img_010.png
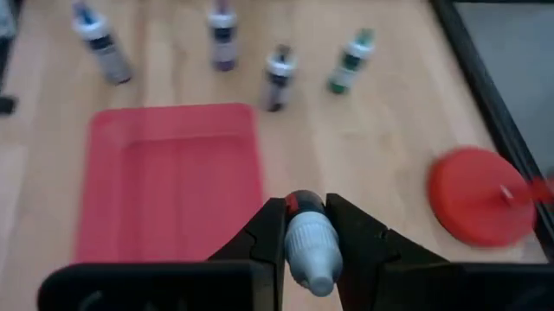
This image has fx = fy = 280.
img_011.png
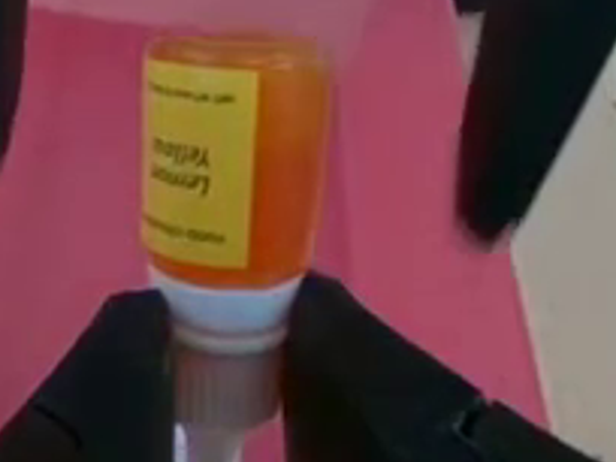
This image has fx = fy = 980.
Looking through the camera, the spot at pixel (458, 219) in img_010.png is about 0.361 m away.
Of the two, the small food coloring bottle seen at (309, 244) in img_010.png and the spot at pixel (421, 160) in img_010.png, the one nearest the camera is the small food coloring bottle seen at (309, 244) in img_010.png.
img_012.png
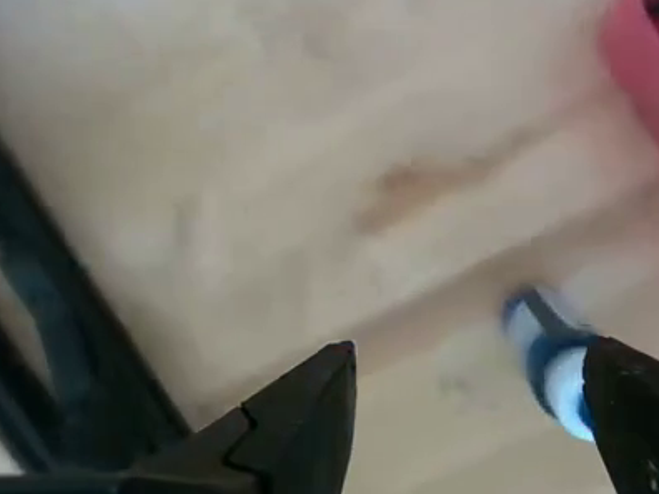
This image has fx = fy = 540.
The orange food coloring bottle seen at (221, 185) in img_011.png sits 0.089 m from the camera.
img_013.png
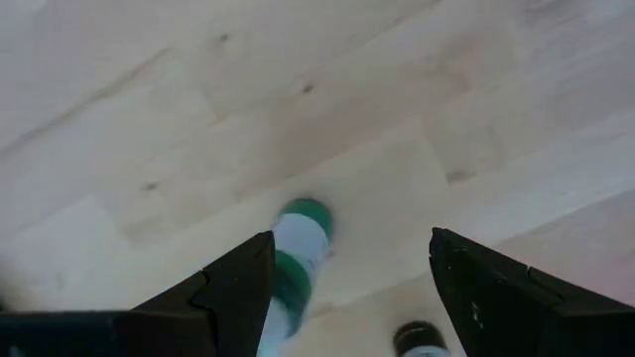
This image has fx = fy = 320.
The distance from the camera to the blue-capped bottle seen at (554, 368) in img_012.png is 0.175 m.
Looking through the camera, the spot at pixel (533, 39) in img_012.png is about 0.238 m away.
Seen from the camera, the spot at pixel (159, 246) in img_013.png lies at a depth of 0.209 m.
